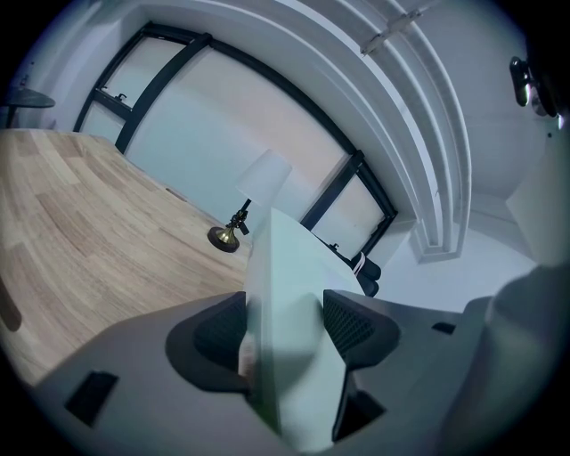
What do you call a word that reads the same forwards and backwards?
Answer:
A palindrome
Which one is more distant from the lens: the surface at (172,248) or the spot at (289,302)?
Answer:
The surface at (172,248)
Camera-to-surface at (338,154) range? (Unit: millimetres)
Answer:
1005 millimetres
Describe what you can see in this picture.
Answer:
A wrist camera's tilted fisheye view shows a gripper holding a pale, flat-sided object near a wooden surface with a lamp on it, with a dark-framed window behind.
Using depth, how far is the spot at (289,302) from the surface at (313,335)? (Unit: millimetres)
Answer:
29 millimetres
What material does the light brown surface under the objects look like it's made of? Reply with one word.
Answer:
Wood
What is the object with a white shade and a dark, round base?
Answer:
A table lamp
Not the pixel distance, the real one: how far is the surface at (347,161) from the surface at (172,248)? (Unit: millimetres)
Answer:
1246 millimetres
